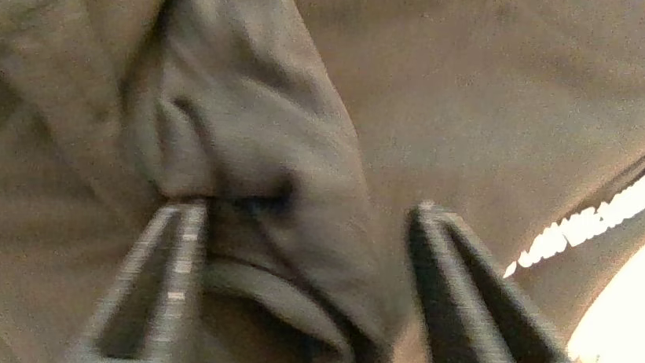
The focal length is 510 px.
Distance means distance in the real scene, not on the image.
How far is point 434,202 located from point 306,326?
45 mm

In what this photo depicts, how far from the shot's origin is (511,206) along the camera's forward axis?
0.14 meters

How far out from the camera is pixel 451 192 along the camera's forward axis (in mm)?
131

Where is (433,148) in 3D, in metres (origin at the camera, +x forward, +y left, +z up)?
(0.128, -0.026, 0.008)

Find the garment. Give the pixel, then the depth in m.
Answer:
(251, 117), 0.107 m

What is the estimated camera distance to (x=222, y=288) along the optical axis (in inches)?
4.17

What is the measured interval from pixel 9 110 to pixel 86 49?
2.2 cm

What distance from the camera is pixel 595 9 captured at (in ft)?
0.51

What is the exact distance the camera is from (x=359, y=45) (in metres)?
0.12

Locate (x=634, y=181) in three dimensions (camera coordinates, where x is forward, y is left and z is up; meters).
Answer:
(0.162, -0.092, -0.001)

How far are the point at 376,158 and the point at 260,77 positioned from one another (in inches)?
1.29

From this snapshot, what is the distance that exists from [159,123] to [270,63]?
2.7cm

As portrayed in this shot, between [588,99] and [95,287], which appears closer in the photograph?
[95,287]

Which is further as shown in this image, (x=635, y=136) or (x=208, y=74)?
(x=635, y=136)

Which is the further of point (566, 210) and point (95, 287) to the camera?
point (566, 210)

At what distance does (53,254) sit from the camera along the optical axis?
0.332 feet

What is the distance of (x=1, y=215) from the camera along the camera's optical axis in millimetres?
107

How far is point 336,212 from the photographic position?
110 millimetres
